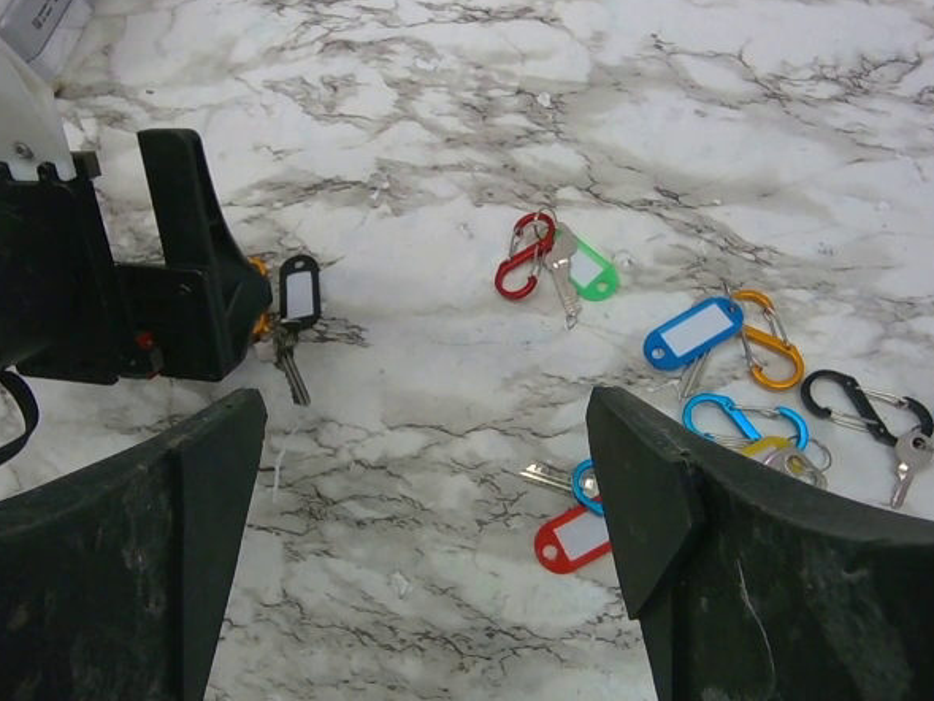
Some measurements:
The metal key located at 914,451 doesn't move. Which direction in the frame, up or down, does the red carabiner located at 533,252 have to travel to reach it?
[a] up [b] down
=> [b] down
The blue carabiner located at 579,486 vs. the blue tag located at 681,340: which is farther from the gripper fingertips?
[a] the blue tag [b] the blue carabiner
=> [a] the blue tag
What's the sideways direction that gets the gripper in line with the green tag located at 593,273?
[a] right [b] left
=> [a] right
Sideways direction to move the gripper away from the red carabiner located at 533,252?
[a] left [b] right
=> [a] left
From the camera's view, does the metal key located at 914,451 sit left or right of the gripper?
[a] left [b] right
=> [b] right
